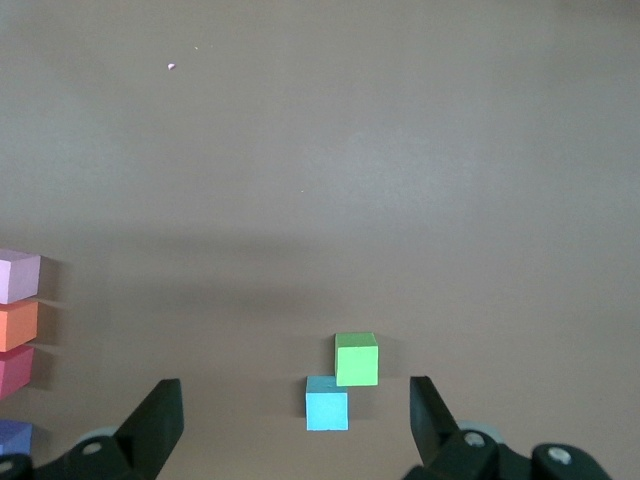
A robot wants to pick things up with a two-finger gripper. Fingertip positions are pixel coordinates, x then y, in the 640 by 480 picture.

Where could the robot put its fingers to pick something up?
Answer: [[329, 357], [381, 357]]

